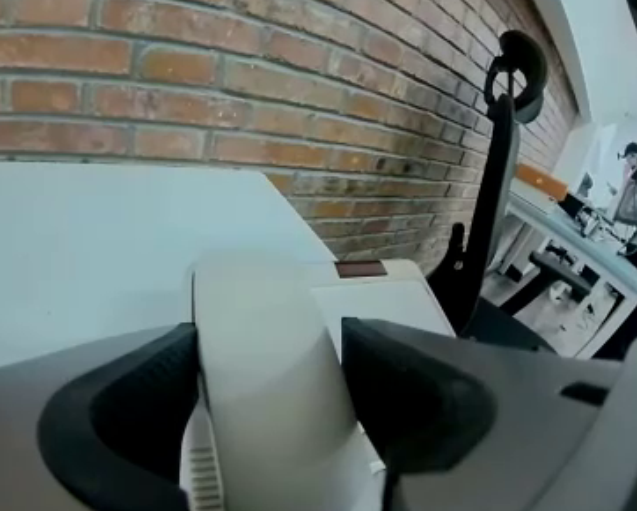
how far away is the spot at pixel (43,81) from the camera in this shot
About 175 millimeters

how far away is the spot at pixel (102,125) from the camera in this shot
About 259 millimeters

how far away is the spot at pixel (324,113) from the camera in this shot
About 440 millimeters

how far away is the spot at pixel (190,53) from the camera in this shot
About 262 millimeters

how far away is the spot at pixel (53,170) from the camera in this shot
About 240 millimeters

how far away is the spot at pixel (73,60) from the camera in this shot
About 183 millimeters

